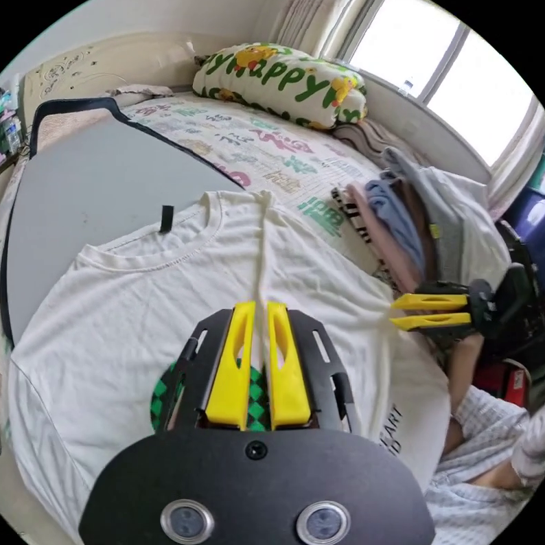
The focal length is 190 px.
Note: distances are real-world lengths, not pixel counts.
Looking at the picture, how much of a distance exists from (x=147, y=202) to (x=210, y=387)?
28.3cm

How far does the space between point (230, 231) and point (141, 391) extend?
0.204 meters

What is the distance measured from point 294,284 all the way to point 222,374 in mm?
162

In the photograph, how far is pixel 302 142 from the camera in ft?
2.032

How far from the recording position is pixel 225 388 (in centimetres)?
6.4

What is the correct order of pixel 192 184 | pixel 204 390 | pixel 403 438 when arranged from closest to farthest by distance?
pixel 204 390 < pixel 403 438 < pixel 192 184

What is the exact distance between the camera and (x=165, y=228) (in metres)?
0.213

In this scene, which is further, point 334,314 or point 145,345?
point 334,314

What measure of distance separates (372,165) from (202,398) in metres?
1.071

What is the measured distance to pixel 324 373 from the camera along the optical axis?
0.233 feet

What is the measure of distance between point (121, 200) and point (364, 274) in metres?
0.386

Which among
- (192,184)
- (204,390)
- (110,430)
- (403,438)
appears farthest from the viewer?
(192,184)

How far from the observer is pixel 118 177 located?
0.266 metres

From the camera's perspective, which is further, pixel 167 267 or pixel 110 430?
pixel 167 267

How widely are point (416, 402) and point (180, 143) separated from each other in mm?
701

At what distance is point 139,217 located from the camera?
0.223 metres

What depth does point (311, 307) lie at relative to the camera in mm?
212

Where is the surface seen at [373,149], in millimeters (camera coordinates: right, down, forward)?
(519, -652, 832)

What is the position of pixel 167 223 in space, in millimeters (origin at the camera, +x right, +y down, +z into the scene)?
(-125, -63, 212)

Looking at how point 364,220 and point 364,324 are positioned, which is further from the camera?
point 364,220

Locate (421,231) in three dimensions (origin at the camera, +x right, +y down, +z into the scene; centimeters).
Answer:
(25.9, -8.0, 28.0)

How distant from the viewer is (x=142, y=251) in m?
0.191

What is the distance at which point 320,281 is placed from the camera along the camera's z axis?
0.766ft
